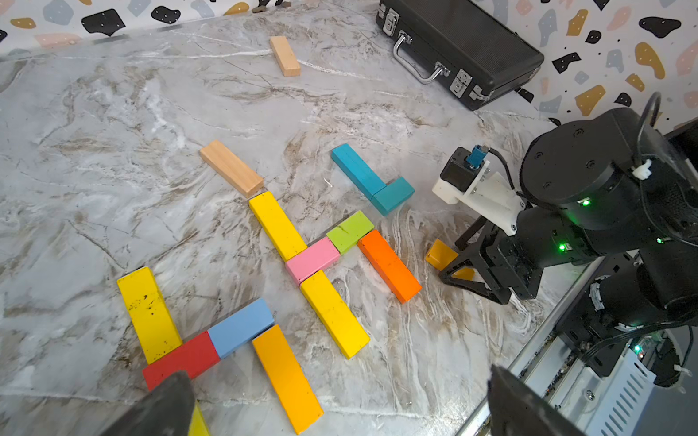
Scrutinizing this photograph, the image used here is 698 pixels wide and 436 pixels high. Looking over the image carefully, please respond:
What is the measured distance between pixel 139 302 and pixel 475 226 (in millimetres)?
387

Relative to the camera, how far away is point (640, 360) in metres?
0.398

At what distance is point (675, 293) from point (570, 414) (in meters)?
0.163

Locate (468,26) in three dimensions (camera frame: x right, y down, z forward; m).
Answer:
(0.239, -0.361, 0.605)

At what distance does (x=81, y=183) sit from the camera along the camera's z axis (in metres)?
0.344

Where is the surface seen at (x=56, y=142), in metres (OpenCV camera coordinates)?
(-0.370, -0.089, 0.362)

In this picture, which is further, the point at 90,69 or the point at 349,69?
the point at 349,69

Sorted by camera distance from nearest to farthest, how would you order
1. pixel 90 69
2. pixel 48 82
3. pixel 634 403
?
pixel 634 403
pixel 48 82
pixel 90 69

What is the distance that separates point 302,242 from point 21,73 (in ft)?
1.507

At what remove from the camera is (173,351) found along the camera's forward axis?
0.896ft

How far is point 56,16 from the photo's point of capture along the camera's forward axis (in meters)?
0.439

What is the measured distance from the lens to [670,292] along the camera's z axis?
0.325m

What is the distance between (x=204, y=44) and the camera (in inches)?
20.04

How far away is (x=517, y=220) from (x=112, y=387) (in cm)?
41.3

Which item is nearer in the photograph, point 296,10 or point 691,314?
point 691,314

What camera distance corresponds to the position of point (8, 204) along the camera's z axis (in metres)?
0.315

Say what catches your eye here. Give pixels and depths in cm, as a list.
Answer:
- long yellow wooden block (149, 307): 28.7 cm

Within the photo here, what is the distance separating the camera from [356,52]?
0.592 meters
